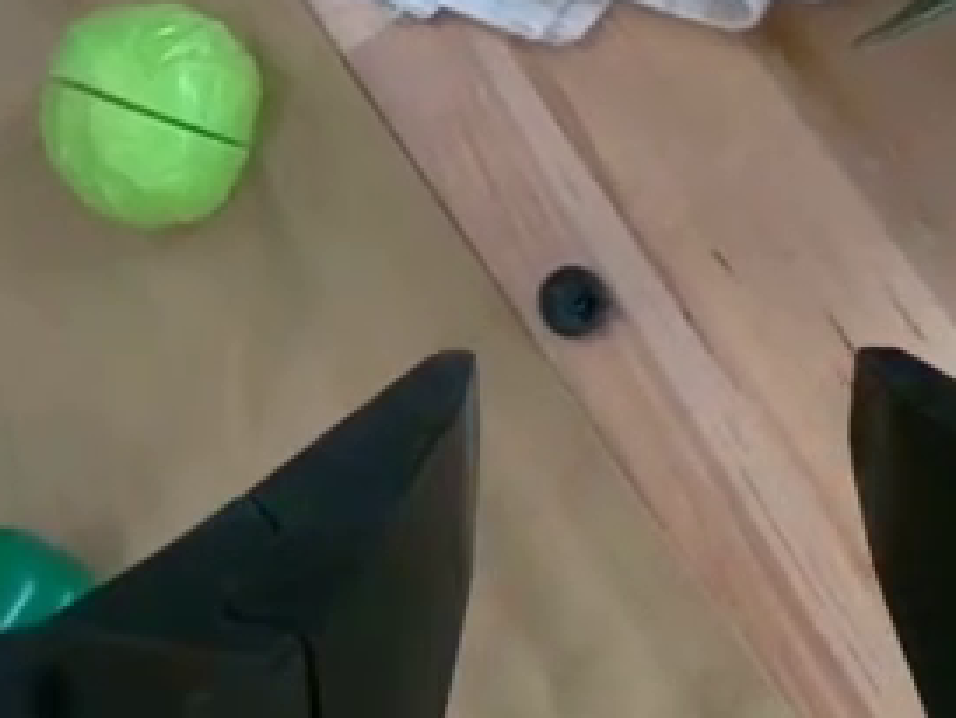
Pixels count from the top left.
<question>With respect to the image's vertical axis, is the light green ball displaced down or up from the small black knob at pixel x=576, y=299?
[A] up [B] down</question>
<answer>A</answer>
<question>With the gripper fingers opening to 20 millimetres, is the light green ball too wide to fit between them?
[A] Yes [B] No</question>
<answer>A</answer>
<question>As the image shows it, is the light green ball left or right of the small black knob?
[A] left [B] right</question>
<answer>A</answer>
